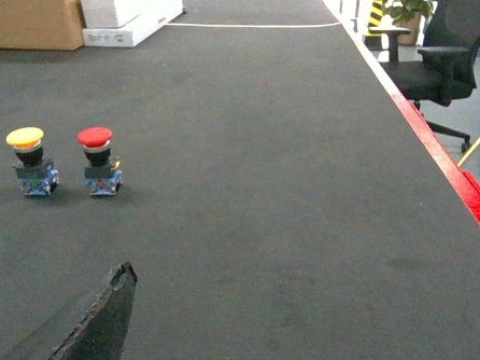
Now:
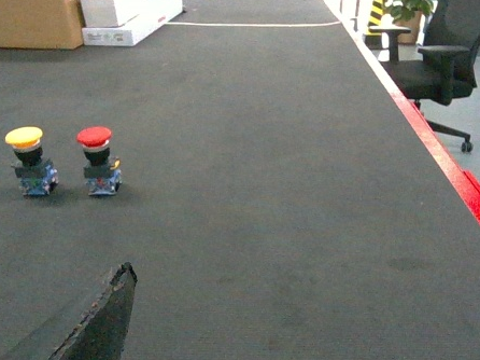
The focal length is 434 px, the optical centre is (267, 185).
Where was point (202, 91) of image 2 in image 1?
[202, 91]
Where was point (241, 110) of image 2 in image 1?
[241, 111]
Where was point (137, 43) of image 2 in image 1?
[137, 44]
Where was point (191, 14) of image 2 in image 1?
[191, 15]
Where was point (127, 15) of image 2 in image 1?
[127, 16]
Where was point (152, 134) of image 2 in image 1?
[152, 134]
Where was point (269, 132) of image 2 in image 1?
[269, 132]
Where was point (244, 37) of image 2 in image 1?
[244, 38]
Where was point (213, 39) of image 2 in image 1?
[213, 40]
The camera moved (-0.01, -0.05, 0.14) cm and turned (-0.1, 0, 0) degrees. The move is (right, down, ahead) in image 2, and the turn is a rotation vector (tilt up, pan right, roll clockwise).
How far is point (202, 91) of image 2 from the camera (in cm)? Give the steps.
Same point in image 1: (202, 91)
Lens distortion: small
Corrected for the turn = (202, 91) rotated by (0.1, 0, 0) degrees = (202, 90)
Parallax in y = 90 - 91 = -1 px, too small to triangulate
Estimated depth ≈ 87.2 cm
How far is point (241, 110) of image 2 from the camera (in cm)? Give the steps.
Same point in image 1: (241, 111)
Lens distortion: small
Corrected for the turn = (241, 111) rotated by (0.1, 0, 0) degrees = (241, 110)
Parallax in x = 241 - 241 = 0 px, too small to triangulate
Estimated depth ≈ 78.3 cm
